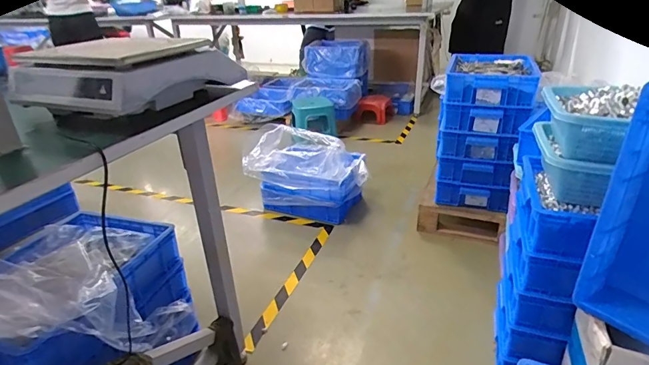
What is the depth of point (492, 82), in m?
1.484
